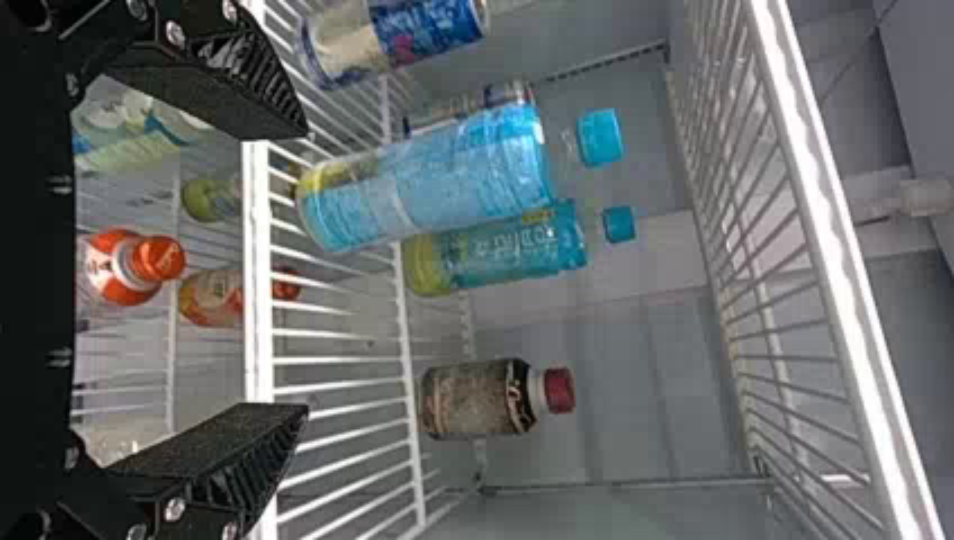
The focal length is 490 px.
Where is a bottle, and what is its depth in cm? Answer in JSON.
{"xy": [482, 399], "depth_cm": 40.1}
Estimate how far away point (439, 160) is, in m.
0.28
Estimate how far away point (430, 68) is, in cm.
54.9
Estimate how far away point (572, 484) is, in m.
0.51
